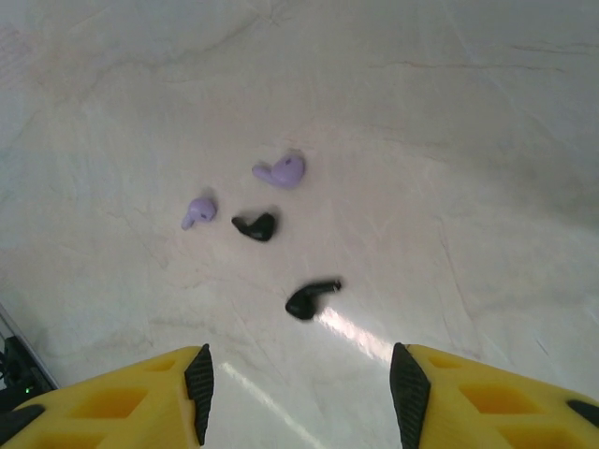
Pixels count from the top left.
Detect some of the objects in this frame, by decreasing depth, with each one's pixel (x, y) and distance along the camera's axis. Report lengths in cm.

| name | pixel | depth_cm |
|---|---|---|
| purple earbud | [201, 209] | 22.7 |
| black earbud | [262, 229] | 19.8 |
| black earbud | [303, 305] | 18.8 |
| purple earbud | [289, 170] | 18.6 |

